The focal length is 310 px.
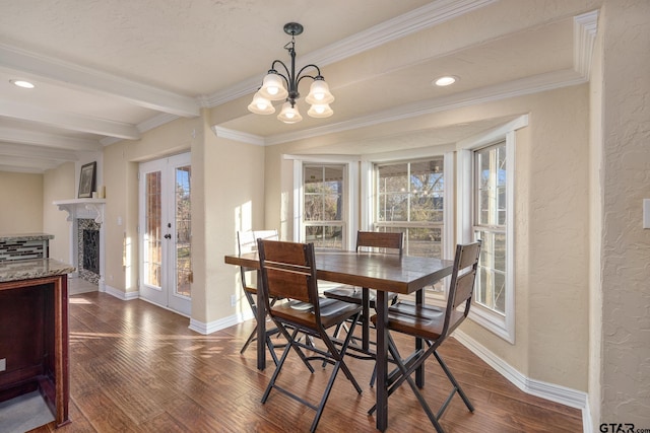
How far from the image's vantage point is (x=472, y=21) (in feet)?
5.65

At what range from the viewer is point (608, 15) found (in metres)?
1.39

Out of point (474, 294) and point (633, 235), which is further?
point (474, 294)

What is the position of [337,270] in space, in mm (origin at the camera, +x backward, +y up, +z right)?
(-1877, -324, 76)

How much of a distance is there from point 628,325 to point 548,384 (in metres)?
0.99

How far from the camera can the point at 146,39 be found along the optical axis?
215 centimetres

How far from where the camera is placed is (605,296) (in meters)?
1.42

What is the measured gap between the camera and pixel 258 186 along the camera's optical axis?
3.86m

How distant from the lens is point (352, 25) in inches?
79.0

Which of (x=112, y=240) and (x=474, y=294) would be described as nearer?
(x=474, y=294)

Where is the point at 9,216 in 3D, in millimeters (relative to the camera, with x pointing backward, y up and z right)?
(-6727, 0, -6796)

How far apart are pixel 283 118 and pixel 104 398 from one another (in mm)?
2265

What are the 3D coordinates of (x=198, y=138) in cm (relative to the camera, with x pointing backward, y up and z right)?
(-335, 84, -136)

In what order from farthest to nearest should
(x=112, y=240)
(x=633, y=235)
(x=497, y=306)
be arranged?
(x=112, y=240) → (x=497, y=306) → (x=633, y=235)

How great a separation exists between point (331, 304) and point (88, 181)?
5292 millimetres

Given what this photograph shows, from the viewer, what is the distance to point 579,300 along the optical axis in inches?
79.3

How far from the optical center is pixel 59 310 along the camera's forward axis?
5.98 feet

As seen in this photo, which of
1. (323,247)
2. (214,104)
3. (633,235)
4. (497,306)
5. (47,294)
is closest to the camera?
(633,235)

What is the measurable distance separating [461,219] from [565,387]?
4.92 feet

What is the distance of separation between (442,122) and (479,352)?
2.02 meters

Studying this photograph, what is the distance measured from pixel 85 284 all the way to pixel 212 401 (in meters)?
4.82

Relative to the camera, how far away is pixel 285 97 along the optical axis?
210cm
